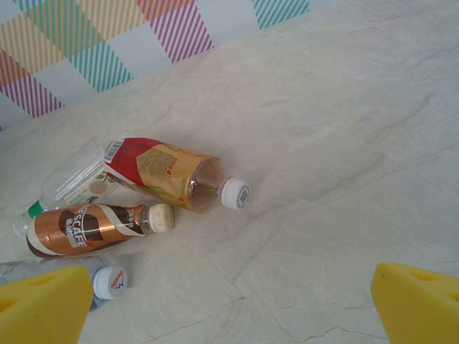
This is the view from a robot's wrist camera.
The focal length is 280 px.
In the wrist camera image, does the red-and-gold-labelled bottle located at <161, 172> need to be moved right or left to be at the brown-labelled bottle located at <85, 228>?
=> left
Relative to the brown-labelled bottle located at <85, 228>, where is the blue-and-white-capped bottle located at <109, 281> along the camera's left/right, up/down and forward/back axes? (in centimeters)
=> right: 3.9, then down: 4.6, then back: 3.1
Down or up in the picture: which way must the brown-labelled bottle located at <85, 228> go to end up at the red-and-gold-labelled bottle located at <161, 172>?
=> up
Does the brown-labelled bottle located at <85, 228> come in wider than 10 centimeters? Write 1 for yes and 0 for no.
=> 0
